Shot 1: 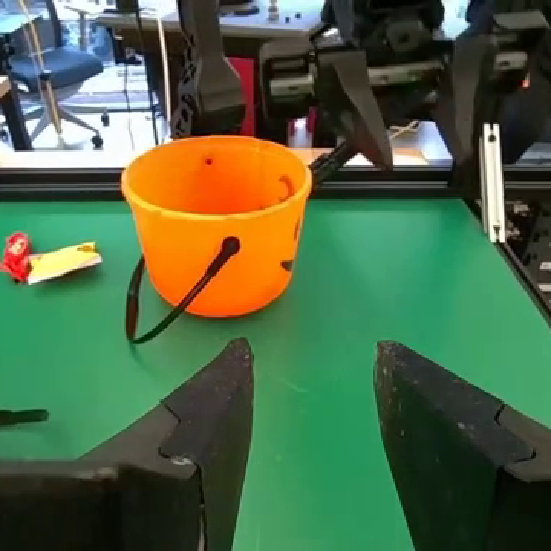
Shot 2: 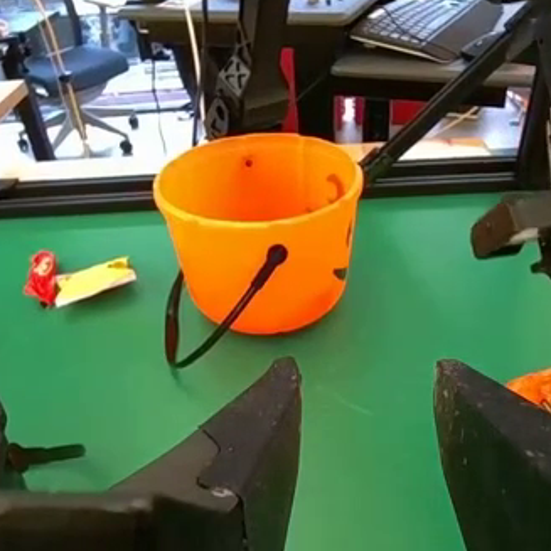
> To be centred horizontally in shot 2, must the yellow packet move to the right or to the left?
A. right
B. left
A. right
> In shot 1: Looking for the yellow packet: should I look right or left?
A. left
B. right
A. left
